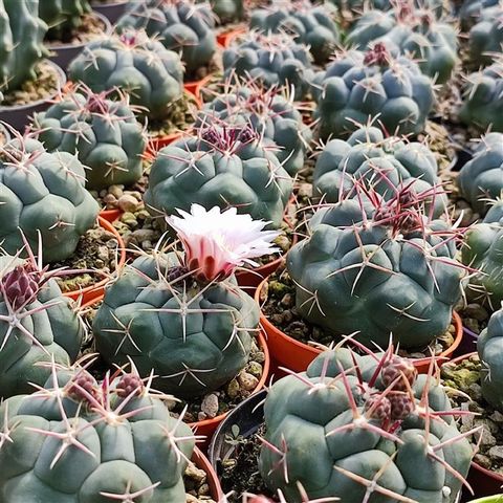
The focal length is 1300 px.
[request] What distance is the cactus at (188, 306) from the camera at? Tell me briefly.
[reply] 0.633 meters from the camera.
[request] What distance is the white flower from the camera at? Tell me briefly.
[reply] Close to 0.613 meters.
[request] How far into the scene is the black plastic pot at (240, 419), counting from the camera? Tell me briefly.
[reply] Depth: 0.650 meters.
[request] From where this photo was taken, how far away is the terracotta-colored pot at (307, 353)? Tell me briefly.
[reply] The terracotta-colored pot at (307, 353) sits about 0.701 meters away.
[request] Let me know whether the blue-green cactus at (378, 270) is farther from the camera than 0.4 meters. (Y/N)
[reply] Y.
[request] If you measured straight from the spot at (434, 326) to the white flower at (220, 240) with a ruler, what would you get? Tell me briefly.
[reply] Close to 0.144 meters.
